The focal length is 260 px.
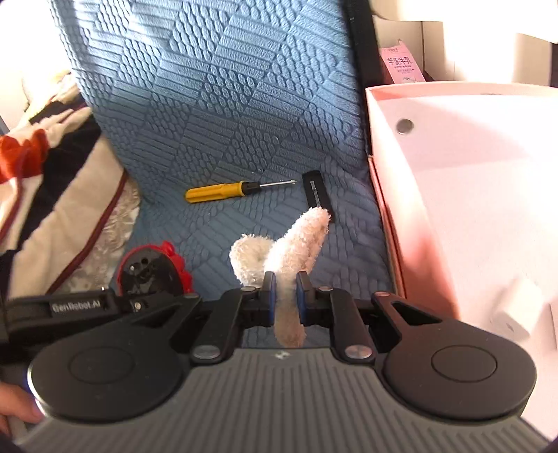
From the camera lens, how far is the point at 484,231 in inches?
8.21

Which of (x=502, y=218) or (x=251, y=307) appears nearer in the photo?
(x=251, y=307)

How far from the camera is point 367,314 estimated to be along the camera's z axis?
0.275 ft

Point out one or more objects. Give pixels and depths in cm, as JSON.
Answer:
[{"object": "flat black bar", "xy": [317, 195], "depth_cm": 29.4}, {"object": "pink carton", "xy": [401, 66], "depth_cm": 92.6}, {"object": "yellow-handled screwdriver", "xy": [223, 191], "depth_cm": 33.4}, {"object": "pink open box", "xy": [453, 195], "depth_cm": 24.4}, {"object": "small round metal disc", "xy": [405, 126], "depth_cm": 24.0}]

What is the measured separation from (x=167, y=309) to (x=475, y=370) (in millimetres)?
94

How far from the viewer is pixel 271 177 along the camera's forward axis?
342 mm

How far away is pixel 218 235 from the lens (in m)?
0.303

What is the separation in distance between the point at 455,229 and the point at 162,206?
0.395m

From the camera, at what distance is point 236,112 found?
28.3 centimetres

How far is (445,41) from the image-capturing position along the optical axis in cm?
72.7

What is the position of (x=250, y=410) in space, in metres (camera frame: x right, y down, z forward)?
(-0.006, 0.038, 0.038)

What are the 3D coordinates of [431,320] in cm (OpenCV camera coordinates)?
(4.8, 3.5, 6.8)

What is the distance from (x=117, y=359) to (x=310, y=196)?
268 mm

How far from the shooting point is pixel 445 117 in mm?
224

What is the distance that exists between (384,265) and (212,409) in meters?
0.213

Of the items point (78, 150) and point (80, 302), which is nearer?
point (80, 302)

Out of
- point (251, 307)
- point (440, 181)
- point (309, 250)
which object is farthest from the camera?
point (440, 181)

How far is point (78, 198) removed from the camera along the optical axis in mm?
269
